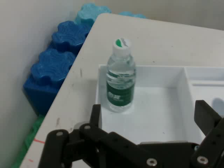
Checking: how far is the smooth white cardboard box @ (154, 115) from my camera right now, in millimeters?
Approximately 481 mm.
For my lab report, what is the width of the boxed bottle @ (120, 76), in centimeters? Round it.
Approximately 6 cm.
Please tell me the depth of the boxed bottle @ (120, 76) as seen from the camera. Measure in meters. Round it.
Approximately 0.40 m.
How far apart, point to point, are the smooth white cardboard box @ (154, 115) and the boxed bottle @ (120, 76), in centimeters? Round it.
Approximately 15 cm.
